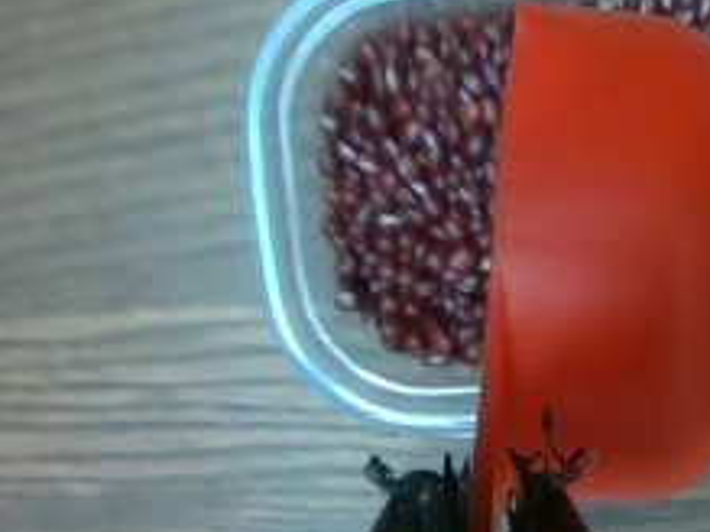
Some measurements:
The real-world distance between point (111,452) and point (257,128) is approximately 5.4 inches.
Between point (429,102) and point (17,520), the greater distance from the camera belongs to point (17,520).
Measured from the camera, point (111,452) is 13.6 inches away.
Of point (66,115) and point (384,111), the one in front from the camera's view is point (384,111).
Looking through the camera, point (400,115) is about 10.7 inches away.
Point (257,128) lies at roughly 9.9 inches from the camera.
